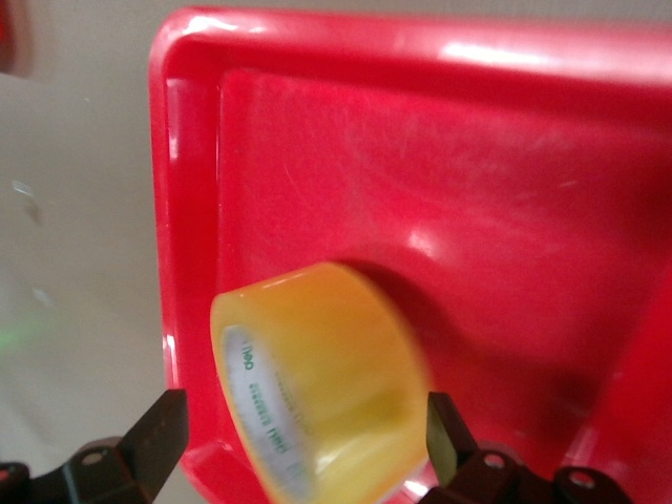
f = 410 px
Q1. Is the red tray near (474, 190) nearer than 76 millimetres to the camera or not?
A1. no

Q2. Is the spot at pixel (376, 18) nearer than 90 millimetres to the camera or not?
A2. no

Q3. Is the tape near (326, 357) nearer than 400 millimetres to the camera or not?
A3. yes

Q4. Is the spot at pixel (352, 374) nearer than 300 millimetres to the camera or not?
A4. yes

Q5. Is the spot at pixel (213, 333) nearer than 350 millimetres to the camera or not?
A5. yes

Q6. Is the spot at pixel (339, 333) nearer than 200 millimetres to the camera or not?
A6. yes

